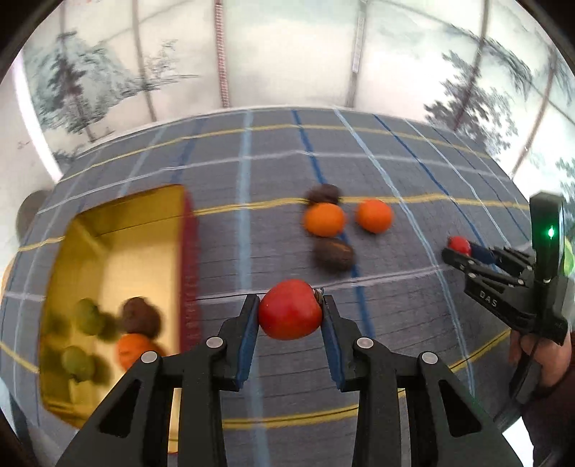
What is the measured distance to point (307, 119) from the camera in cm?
41.1

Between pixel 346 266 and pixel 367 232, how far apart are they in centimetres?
6.7

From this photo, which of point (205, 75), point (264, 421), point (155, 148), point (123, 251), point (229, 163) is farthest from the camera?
point (205, 75)

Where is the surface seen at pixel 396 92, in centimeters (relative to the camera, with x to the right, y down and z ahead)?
(42.7, -59.7, 64.3)

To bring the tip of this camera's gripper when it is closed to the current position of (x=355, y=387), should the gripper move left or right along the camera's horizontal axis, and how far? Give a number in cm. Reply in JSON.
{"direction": "right", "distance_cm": 2.3}

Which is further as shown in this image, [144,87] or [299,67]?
[144,87]

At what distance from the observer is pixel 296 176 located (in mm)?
286

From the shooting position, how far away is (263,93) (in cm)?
69.6

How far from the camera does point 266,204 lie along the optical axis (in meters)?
0.252

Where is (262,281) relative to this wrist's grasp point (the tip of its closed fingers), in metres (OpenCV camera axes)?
(-0.023, 0.000, 0.065)

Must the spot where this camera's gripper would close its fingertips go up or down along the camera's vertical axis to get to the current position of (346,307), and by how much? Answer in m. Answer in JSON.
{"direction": "down", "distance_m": 0.021}

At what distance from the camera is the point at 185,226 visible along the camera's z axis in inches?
6.97

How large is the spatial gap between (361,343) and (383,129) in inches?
19.16

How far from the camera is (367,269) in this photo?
0.668ft

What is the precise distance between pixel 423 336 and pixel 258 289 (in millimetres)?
160

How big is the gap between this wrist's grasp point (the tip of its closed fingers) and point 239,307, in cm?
6.7

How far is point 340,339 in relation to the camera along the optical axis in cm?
7.6

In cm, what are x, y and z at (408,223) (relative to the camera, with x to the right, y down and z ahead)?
(14.8, -2.4, 24.3)

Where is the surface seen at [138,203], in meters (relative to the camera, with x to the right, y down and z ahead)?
(-0.168, -0.044, 0.204)

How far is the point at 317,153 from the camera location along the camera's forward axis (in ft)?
1.067

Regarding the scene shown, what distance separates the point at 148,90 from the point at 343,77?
899 millimetres

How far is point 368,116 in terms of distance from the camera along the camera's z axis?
45.3 cm

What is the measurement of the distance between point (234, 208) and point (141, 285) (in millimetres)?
135

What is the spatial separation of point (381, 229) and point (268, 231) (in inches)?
4.65

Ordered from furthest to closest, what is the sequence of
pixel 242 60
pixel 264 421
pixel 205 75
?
1. pixel 205 75
2. pixel 242 60
3. pixel 264 421

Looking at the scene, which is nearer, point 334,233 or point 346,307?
point 346,307

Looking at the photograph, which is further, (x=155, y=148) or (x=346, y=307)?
(x=155, y=148)
